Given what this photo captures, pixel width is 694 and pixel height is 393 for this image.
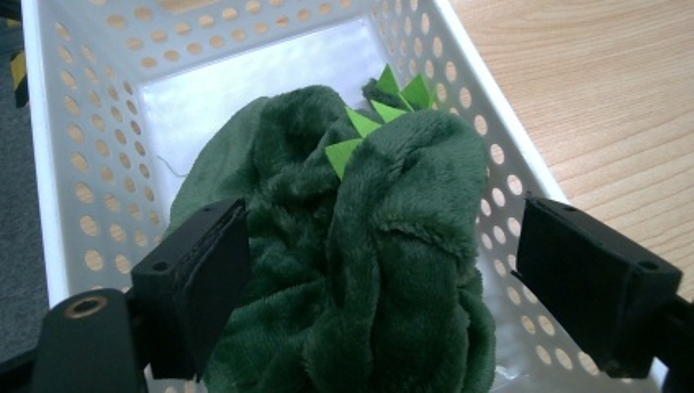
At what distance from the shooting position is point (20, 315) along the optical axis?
2.520ft

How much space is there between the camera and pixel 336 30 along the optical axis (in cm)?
23.2

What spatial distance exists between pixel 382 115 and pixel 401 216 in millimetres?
55

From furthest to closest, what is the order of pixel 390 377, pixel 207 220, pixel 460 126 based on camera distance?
pixel 460 126 > pixel 390 377 > pixel 207 220

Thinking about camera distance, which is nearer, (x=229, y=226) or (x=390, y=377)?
(x=229, y=226)

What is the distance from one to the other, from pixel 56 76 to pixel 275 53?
4.65 inches

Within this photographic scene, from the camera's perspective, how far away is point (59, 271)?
0.117 m

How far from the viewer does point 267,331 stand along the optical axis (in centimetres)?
14.1

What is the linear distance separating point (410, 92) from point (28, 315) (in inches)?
38.72

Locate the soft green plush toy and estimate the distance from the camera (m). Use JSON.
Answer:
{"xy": [360, 246], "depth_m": 0.107}

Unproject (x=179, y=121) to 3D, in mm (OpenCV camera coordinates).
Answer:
(-102, -45, 215)

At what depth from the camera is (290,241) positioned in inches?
6.15

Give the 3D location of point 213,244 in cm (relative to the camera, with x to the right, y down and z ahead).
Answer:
(-2.9, 1.0, 7.7)

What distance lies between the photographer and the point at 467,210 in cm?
10.7

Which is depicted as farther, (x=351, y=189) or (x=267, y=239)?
(x=267, y=239)

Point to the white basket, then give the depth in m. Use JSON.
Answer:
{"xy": [74, 164], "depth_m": 0.140}

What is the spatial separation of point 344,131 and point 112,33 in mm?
152

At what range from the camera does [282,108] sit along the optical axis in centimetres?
16.0

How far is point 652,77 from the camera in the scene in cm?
22.1
